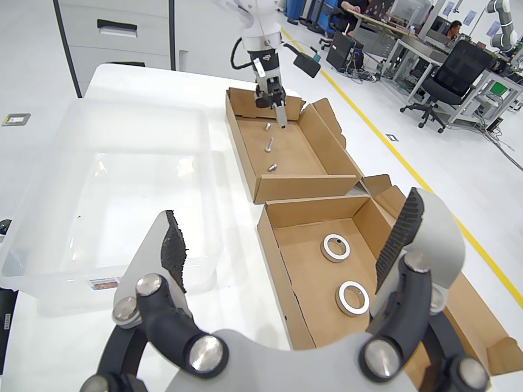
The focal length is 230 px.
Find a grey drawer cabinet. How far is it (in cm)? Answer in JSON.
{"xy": [120, 18], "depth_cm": 78.2}
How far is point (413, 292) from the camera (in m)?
0.07
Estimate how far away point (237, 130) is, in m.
0.48
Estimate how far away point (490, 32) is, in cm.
338.1
